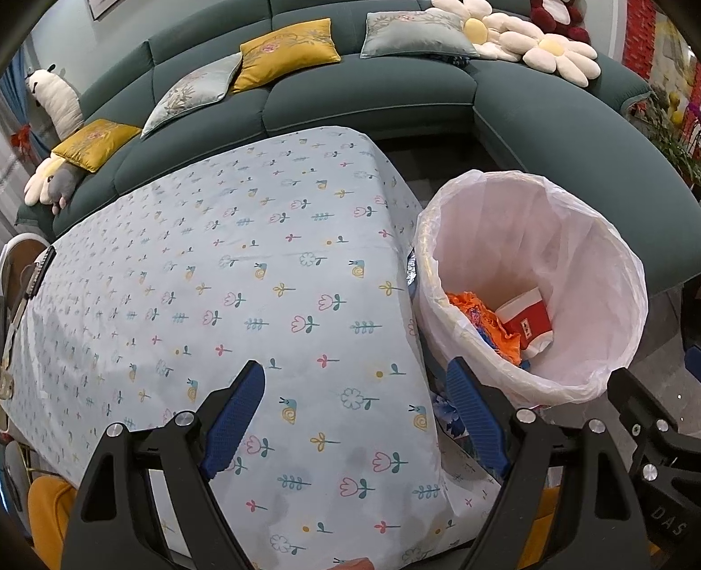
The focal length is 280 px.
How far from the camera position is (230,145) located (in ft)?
2.507

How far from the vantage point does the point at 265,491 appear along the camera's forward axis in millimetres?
158

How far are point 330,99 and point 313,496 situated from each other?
900 millimetres

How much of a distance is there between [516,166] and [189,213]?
71.3cm

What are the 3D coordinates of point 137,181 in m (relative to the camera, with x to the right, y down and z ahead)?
(-0.829, -0.401, 0.772)

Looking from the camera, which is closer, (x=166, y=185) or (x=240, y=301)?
(x=240, y=301)

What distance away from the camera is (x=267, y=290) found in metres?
0.253

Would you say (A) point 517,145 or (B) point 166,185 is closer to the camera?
(B) point 166,185

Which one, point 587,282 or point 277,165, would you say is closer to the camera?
point 587,282

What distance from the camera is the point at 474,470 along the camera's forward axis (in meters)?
0.242

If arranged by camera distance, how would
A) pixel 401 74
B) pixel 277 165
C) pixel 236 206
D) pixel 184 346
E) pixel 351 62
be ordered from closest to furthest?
pixel 184 346 → pixel 236 206 → pixel 277 165 → pixel 401 74 → pixel 351 62

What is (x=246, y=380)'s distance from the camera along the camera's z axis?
0.094 metres

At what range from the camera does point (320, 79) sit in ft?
2.329

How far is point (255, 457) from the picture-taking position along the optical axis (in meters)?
0.174

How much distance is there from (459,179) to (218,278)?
274 mm

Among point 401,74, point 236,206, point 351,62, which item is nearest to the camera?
point 236,206

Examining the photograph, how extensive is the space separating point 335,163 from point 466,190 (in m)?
0.178

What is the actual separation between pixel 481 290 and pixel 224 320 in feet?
1.207

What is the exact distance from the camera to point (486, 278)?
38.9 cm

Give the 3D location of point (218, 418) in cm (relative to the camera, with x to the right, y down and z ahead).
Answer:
(-4.1, 4.2, 7.2)

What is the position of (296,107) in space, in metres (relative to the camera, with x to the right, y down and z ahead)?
(-0.167, -0.547, 0.709)

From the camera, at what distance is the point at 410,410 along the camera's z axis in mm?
179

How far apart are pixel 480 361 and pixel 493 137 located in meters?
0.732
